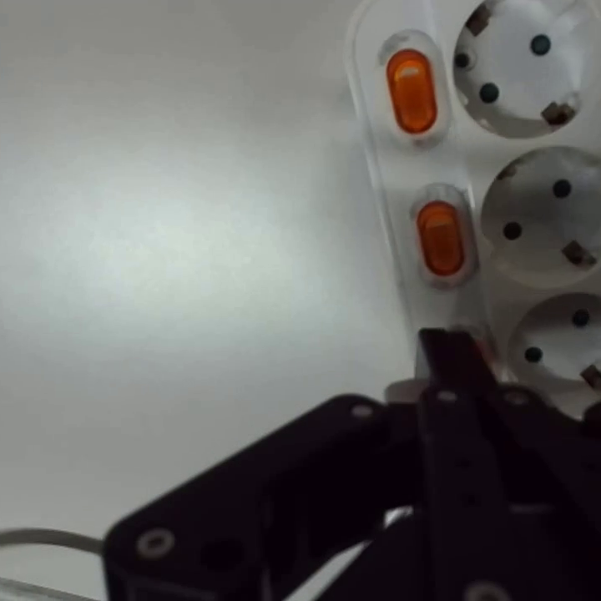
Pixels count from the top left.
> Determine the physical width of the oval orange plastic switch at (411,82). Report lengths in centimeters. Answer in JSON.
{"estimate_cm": 1.2}
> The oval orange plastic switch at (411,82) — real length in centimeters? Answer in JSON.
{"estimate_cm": 2.2}
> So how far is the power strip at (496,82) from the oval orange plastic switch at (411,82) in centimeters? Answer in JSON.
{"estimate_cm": 3.0}
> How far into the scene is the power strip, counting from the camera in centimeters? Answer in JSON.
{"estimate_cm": 18.0}
